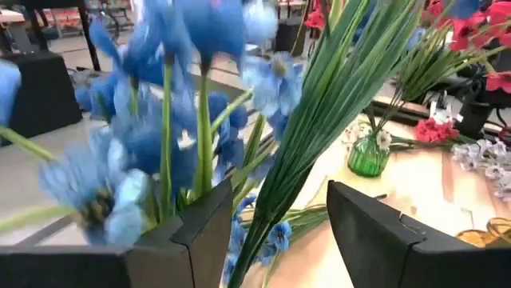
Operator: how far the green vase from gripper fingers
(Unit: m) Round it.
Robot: 0.41 meters
